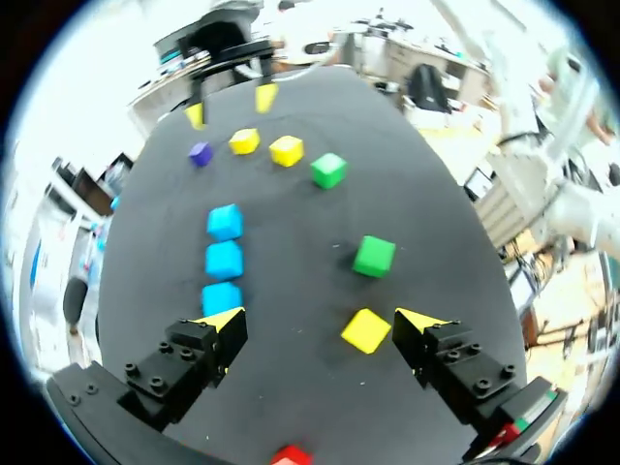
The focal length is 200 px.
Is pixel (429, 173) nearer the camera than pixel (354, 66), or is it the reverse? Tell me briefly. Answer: Looks like pixel (429, 173).
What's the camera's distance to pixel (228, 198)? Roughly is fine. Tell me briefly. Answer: It's about 0.27 metres away.
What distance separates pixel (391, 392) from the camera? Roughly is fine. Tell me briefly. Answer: That's 0.15 metres.
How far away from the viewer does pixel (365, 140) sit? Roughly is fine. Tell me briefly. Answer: I'd estimate 0.31 metres.
